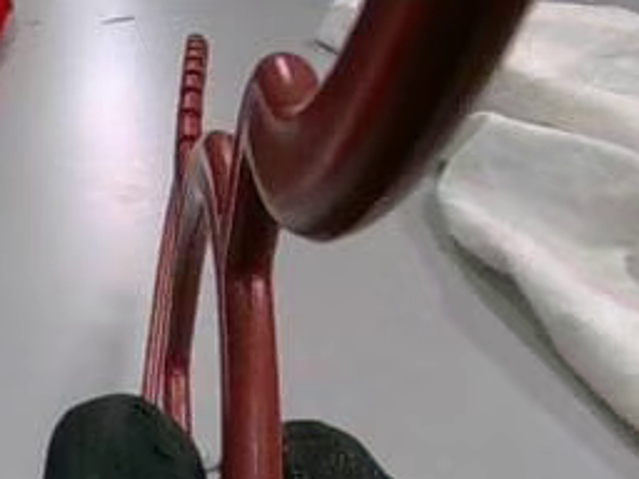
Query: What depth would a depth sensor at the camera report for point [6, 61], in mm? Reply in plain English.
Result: 557mm or so.
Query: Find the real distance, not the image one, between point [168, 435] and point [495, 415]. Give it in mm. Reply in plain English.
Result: 231mm or so.
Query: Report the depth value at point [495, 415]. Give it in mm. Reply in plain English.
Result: About 298mm from the camera.
